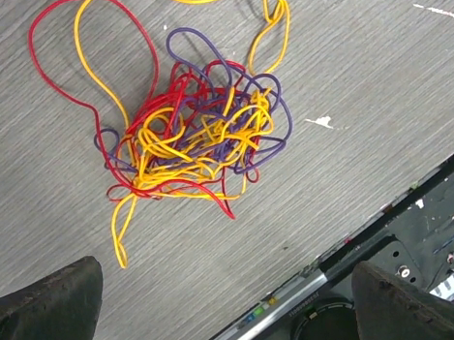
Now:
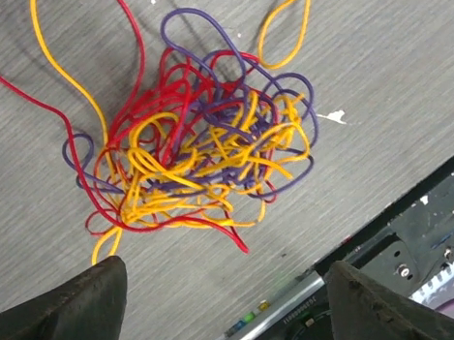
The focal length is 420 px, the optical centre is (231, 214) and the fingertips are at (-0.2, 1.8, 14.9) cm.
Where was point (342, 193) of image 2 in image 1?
[336, 192]
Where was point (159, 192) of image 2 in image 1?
[163, 165]
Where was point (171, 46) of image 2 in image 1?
[179, 60]
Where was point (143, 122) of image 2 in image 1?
[153, 113]
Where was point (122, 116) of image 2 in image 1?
[140, 114]
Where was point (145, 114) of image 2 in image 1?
[156, 109]
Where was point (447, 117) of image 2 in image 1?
[432, 125]
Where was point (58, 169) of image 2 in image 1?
[92, 157]
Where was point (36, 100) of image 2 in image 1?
[78, 100]
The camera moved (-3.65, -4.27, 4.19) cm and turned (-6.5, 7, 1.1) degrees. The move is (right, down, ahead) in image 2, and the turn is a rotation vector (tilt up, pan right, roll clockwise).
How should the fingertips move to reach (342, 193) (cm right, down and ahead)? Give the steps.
In image 1: (336, 192)
Lens distortion: small
Corrected for the turn = (336, 192) rotated by (6.5, -7, -1.1) degrees = (283, 143)
Disparity in x = 283 - 342 = -59 px
Pixels from centre = 283 - 231 = 52 px
Depth = (focal length * move right - pixels from centre * move ahead) / disparity = (420 * (-3.65) - 52 * 4.19) / (-59) = (-1533 - 217.88) / (-59) = -1750.88 / (-59) = 29.7 cm
Right of the camera = (x - centre x) * depth / focal length = (342 - 231) * 29.7 / 420 = 7.8 cm
Down from the camera = (y - centre y) * depth / focal length = (193 - 214) * 29.7 / 420 = -1.5 cm
Offset = (right, down, depth) - fingertips = (7.8, -1.5, 29.7) - (-0.2, 1.8, 14.9) = (8.0, -3.3, 14.8) cm
If I closed now, would that point be between the fingertips? no
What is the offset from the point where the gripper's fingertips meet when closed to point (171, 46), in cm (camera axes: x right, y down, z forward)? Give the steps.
In image 1: (179, 60)
Lens distortion: small
Corrected for the turn = (179, 60) rotated by (6.5, -7, -1.1) degrees = (118, 0)
Disparity in x = 118 - 171 = -53 px
Pixels from centre = 118 - 231 = -113 px
Depth = (focal length * move right - pixels from centre * move ahead) / disparity = (420 * (-3.65) - (-113) * 4.19) / (-53) = (-1533 - (-473.47)) / (-53) = -1059.53 / (-53) = 20.0 cm
Right of the camera = (x - centre x) * depth / focal length = (171 - 231) * 20.0 / 420 = -2.9 cm
Down from the camera = (y - centre y) * depth / focal length = (46 - 214) * 20.0 / 420 = -8.0 cm
Offset = (right, down, depth) - fingertips = (-2.9, -8.0, 20.0) - (-0.2, 1.8, 14.9) = (-2.7, -9.8, 5.1) cm
If I closed now, would that point be between the fingertips? no
